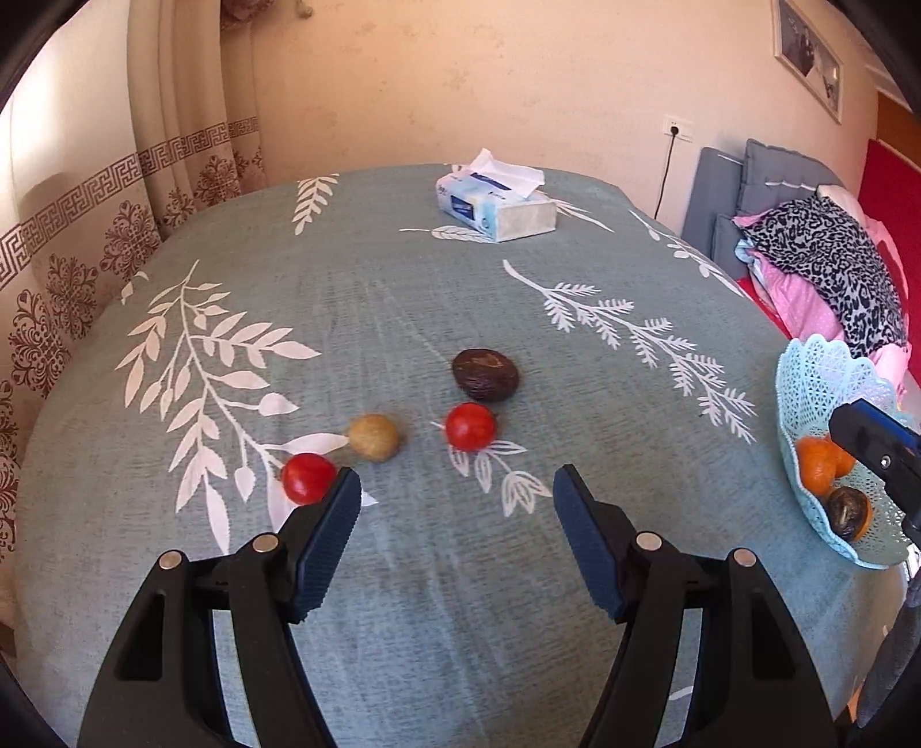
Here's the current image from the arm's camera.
Suppose the tomato at <468, 424> and the tissue box at <475, 198> traded containers that were each made to measure. Which would end up with spare room, the tissue box at <475, 198> or the tomato at <468, 424>?
Options: the tissue box | the tomato
the tomato
At the same range, which of the tomato at <468, 424> or the tissue box at <475, 198> would return more points to a depth camera?
Options: the tomato | the tissue box
the tissue box
